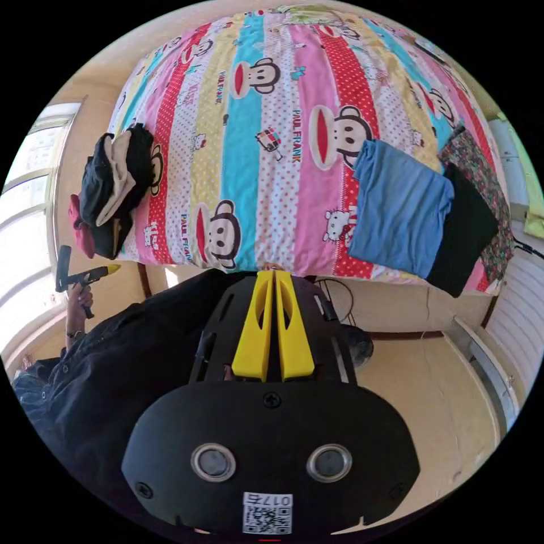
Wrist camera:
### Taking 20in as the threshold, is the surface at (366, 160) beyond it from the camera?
No

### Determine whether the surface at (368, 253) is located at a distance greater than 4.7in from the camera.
Yes

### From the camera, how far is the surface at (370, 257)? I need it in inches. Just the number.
10.9

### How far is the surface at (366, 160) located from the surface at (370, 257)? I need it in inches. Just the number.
7.4

